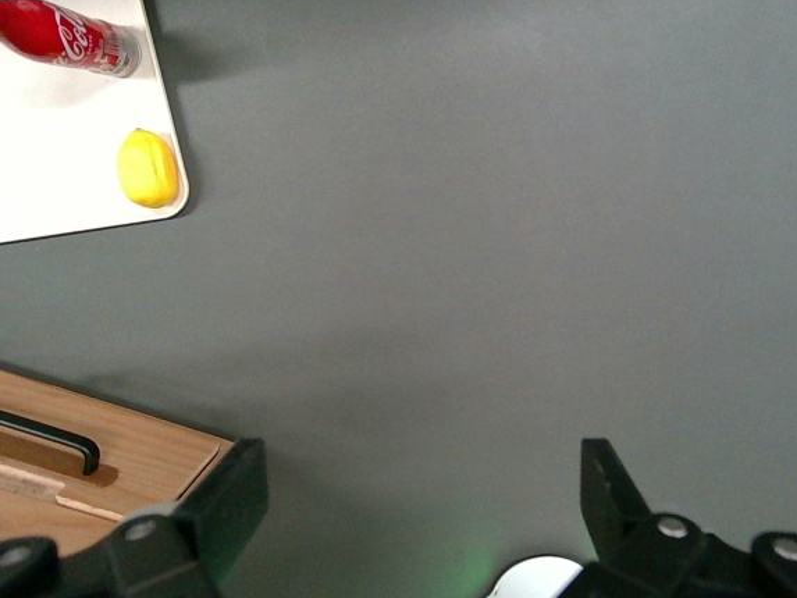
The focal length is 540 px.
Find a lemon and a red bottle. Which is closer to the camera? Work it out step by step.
Lemon: at (149, 168), depth ≈ 55.7 cm
Red bottle: at (61, 32), depth ≈ 46.0 cm
Comparison: 46.0 < 55.7
Answer: red bottle
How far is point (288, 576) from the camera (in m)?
0.699
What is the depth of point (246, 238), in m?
0.606
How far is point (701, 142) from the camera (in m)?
0.585
